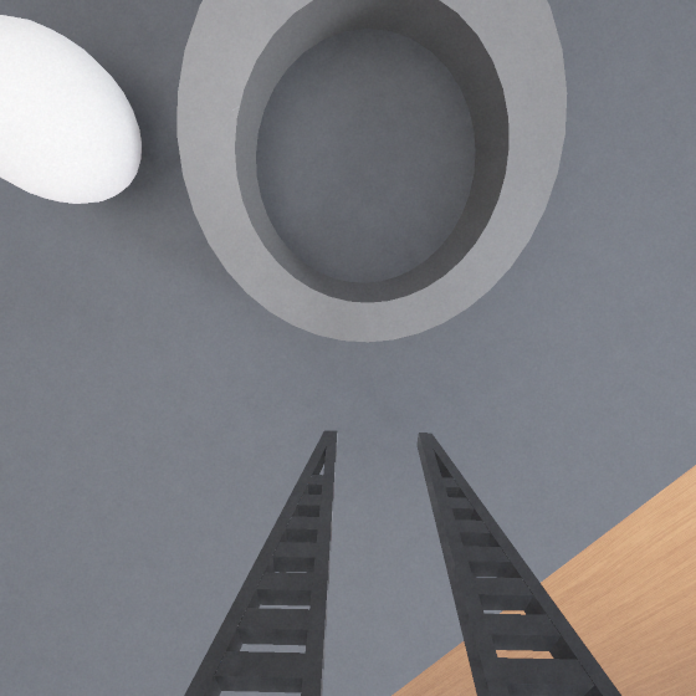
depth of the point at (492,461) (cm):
17.7
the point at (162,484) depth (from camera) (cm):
17.9
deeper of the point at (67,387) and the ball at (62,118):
point at (67,387)
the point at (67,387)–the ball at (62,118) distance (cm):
12.3
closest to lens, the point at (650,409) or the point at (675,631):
point at (650,409)
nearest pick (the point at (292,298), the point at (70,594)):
point at (292,298)
